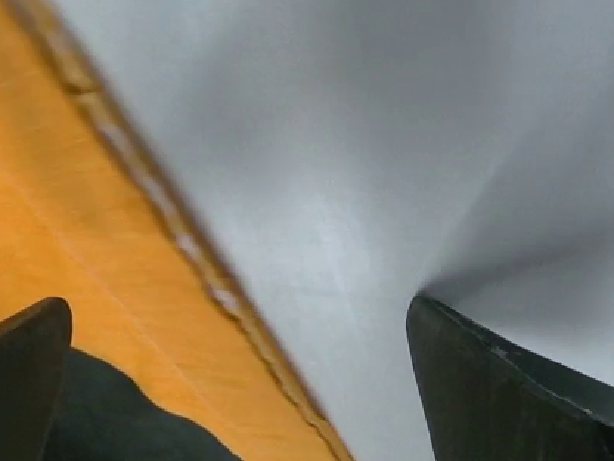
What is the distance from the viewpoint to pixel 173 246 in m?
0.166

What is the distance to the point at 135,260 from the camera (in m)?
0.179

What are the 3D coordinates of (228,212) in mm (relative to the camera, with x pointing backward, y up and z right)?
(-146, 5, -20)

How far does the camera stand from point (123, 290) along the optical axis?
0.197m

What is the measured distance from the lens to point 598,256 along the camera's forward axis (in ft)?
0.386

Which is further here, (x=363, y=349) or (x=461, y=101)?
(x=363, y=349)

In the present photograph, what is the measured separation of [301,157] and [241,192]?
2.2 cm

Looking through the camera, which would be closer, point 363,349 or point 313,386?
point 363,349

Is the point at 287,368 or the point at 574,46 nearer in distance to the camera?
the point at 574,46

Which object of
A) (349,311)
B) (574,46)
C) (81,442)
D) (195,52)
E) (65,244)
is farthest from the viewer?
(81,442)

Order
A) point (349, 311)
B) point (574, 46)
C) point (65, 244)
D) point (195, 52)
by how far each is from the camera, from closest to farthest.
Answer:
1. point (574, 46)
2. point (195, 52)
3. point (349, 311)
4. point (65, 244)

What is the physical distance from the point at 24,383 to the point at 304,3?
9.1 cm

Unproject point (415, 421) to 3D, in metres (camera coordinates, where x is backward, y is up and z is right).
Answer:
(-0.195, -0.063, 0.035)

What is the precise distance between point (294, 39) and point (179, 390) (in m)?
0.188

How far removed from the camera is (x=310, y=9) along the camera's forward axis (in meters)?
0.098

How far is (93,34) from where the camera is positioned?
11.8 cm

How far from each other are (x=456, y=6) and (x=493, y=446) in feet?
0.241

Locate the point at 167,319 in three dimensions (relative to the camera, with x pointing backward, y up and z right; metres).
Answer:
(-0.202, -0.032, -0.050)

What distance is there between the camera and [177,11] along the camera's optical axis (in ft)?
0.351

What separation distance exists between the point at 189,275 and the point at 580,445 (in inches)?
4.77

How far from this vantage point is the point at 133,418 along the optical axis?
0.285 m

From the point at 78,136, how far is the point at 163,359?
0.118 m

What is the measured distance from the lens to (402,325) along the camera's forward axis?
0.157m
